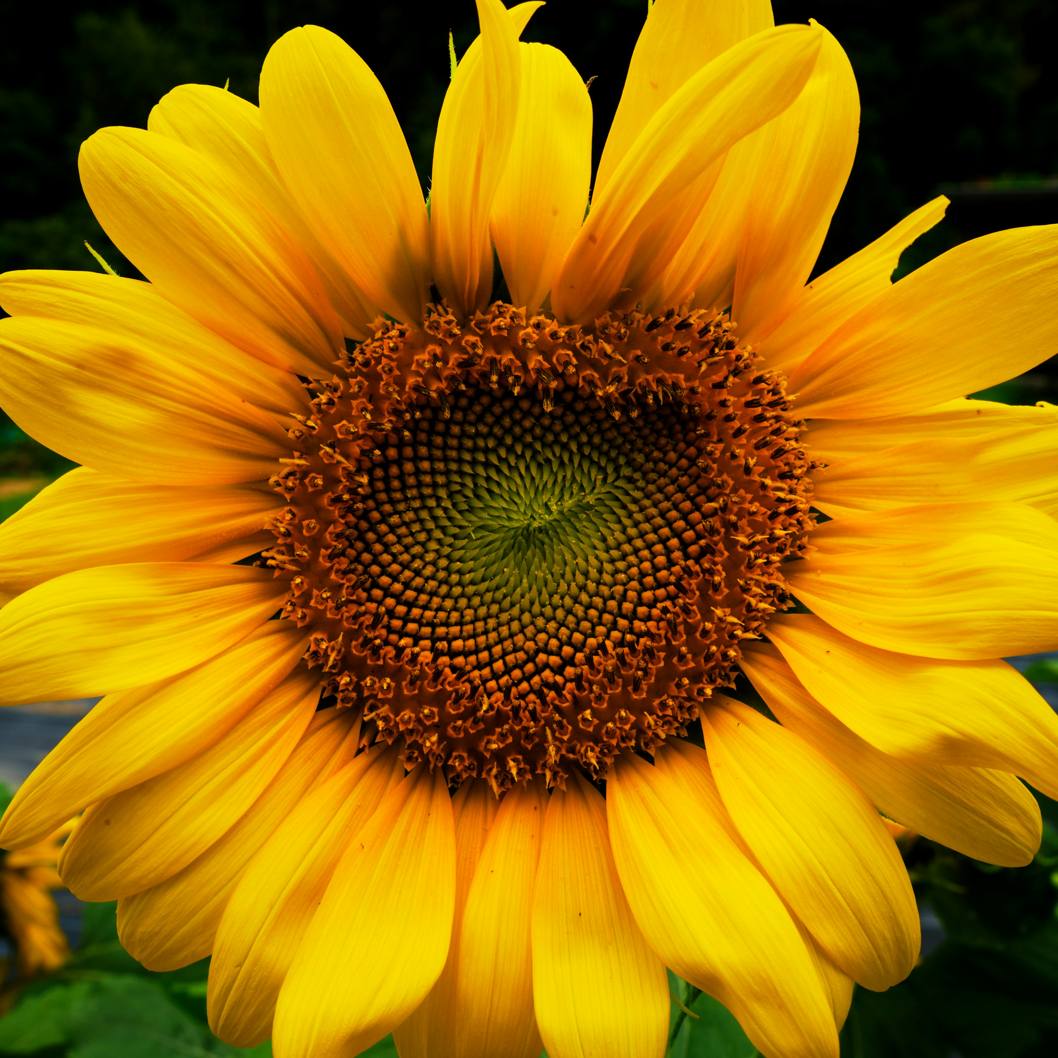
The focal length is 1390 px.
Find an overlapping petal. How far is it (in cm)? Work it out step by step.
Position in the image: (287, 896)
Opposite edges: (215, 1031), (378, 746)
Size in pixels = sqrt((378 - 215)^2 + (1031 - 746)^2) = 328 px
Physical size: about 6.7 cm
Distance from the camera = focal length * physical size / size in pixels = 1390 * 6.7 / 328 = 28.4 cm
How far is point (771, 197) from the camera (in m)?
0.281
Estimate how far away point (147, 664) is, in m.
0.284
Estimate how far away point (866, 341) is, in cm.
29.0
